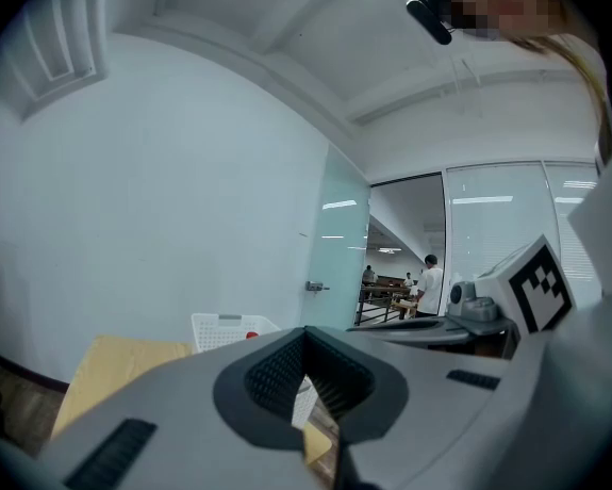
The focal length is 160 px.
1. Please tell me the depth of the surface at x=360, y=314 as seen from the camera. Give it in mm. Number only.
2487
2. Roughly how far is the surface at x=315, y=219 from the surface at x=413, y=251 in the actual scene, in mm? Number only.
3578
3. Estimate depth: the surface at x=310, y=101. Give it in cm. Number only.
168.7
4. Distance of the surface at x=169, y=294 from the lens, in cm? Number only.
72.7
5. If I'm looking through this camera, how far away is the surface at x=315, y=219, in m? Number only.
1.463
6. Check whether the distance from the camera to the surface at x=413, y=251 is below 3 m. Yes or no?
no
